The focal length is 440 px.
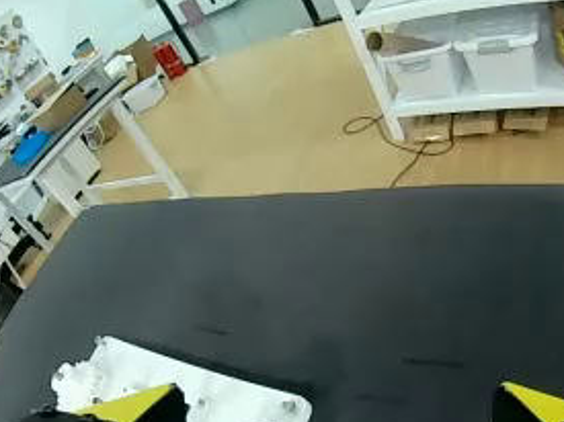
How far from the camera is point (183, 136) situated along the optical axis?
274.4cm

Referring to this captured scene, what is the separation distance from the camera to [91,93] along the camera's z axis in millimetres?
1867

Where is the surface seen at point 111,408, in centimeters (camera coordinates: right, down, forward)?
(-4.1, 4.4, 8.7)

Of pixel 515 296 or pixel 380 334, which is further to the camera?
pixel 380 334

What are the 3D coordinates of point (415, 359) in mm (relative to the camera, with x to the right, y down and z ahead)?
(91, 104, 280)

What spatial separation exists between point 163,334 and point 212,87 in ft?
9.84

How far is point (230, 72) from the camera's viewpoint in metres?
3.27

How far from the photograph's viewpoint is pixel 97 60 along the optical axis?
3282 mm

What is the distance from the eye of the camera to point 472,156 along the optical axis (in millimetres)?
1385

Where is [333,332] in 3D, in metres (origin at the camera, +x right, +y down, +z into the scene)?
(0.039, 0.097, 0.335)

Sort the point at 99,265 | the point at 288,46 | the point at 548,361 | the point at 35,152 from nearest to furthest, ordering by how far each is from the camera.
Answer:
the point at 548,361
the point at 99,265
the point at 35,152
the point at 288,46

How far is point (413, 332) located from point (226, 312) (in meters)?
0.19

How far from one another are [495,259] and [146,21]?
13.246 feet

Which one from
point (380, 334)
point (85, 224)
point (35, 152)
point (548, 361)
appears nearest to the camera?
point (548, 361)

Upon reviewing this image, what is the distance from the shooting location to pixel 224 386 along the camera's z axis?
1.129ft

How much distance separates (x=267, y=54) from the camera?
10.386 feet

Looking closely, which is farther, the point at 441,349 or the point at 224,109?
the point at 224,109

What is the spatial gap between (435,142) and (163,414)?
1.58m

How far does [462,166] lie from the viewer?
1.38 meters

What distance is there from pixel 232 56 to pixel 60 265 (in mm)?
3231

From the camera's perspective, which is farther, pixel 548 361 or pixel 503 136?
pixel 503 136

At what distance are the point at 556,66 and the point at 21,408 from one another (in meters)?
1.76

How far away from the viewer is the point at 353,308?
341 mm
